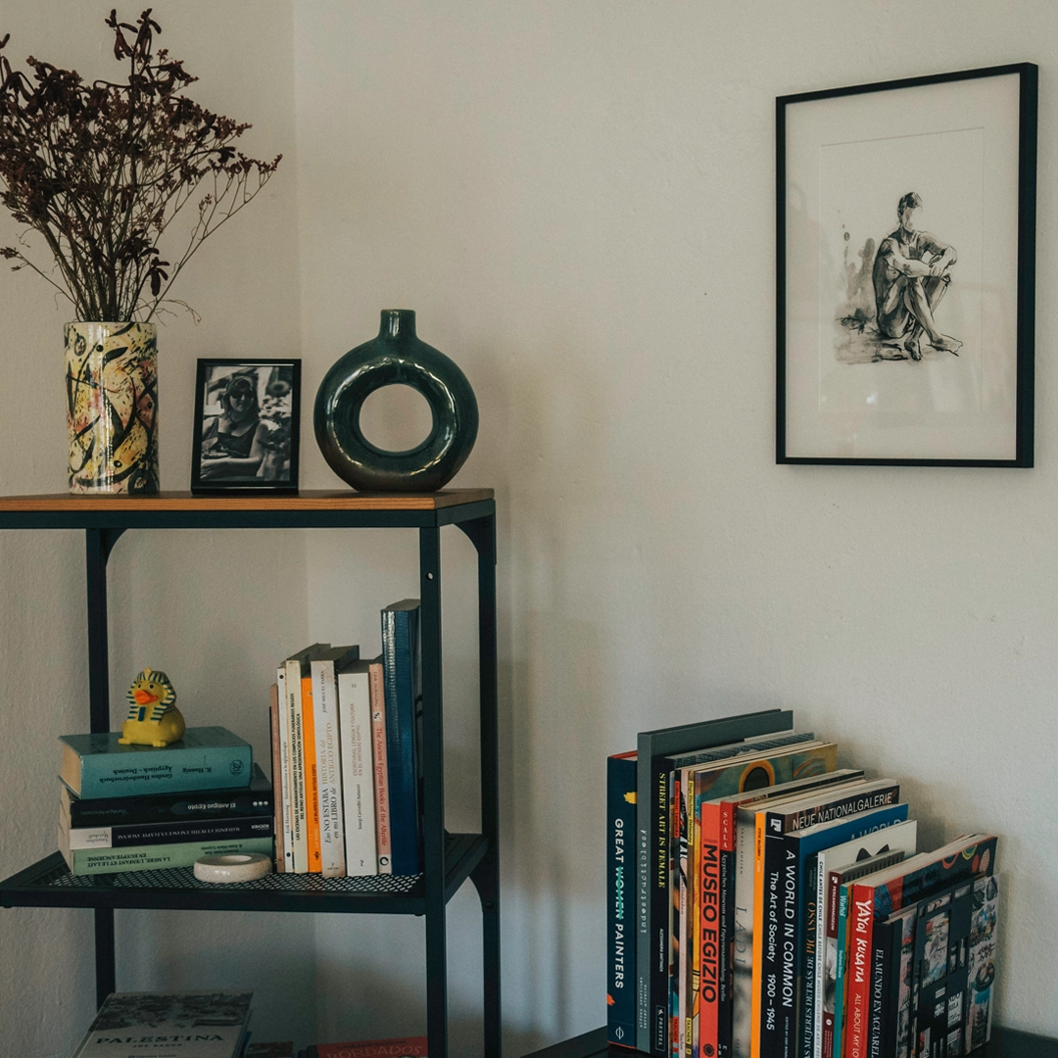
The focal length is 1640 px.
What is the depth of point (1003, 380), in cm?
156.0
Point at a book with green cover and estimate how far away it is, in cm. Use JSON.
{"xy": [158, 855], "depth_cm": 158.3}
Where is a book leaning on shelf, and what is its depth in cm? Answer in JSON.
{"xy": [348, 755], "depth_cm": 156.6}
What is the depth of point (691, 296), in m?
1.736
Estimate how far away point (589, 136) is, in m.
1.786
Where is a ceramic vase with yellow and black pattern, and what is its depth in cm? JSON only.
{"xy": [111, 408], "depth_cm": 154.0}
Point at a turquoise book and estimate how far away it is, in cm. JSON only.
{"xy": [156, 765], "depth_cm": 158.0}
